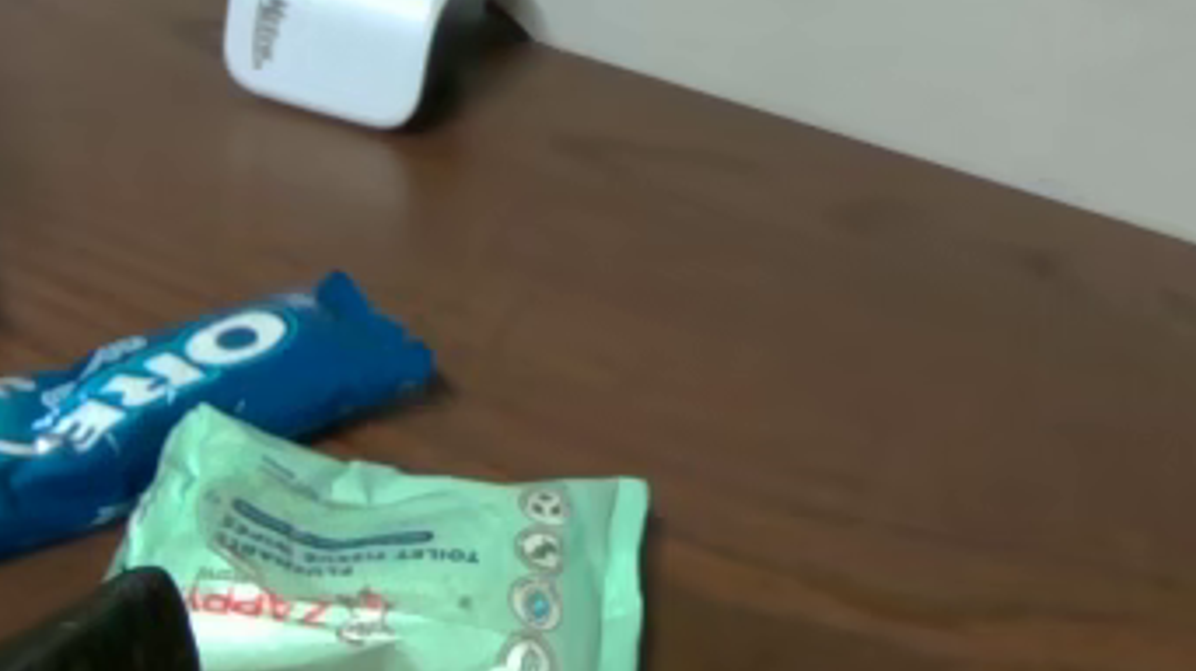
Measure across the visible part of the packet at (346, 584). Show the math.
Physical span ≈ 12.0 cm
Opposite edges: (123, 548), (637, 632)
Span in the image = sqrt((637 - 123)^2 + (632 - 548)^2) = 521 px
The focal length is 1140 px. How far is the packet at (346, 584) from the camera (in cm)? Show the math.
Depth = focal length * physical span / span in the image = 1140 * 12.0 / 521 = 26.3 cm
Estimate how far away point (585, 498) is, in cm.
30.2
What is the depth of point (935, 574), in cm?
35.2
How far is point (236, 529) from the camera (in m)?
0.262
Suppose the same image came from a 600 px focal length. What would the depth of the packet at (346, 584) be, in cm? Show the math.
Depth = focal length * physical span / span in the image = 600 * 12.0 / 521 = 13.8 cm
